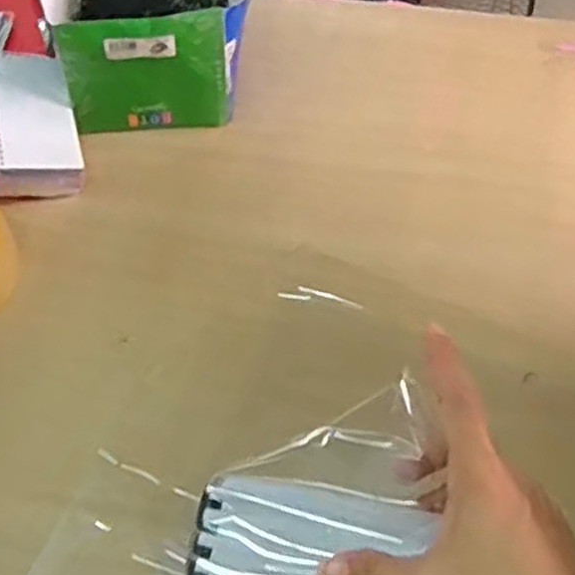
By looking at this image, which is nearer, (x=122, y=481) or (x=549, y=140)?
(x=122, y=481)

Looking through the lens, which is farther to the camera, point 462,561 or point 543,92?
point 543,92

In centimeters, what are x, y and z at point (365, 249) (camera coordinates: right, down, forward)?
(7.0, -3.6, 71.3)

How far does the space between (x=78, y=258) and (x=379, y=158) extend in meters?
0.31

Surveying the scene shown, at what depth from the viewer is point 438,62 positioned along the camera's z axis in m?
0.83

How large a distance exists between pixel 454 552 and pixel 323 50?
1.993 feet

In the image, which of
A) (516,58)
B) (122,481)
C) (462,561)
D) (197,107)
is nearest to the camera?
(462,561)

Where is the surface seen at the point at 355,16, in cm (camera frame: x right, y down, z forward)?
(7.7, -30.7, 86.0)

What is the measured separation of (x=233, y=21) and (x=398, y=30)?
0.24 meters

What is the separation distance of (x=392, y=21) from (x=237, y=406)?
47.5 cm

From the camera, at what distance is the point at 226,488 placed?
0.41 metres

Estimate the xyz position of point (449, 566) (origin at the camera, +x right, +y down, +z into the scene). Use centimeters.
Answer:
(6.7, 11.6, 34.9)

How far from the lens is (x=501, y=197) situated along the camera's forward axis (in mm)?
763

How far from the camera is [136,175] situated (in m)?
0.75

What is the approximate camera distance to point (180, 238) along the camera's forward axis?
0.72m

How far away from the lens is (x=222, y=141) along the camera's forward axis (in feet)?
2.55

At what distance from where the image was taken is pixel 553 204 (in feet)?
2.53

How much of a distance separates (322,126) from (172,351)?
285 mm

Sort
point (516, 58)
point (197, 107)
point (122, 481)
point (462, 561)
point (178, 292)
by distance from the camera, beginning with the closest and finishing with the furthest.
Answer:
point (462, 561) → point (122, 481) → point (178, 292) → point (197, 107) → point (516, 58)

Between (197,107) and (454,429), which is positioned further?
(197,107)

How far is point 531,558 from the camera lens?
1.112 ft

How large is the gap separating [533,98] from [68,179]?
0.49 meters

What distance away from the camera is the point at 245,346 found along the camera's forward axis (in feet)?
2.20
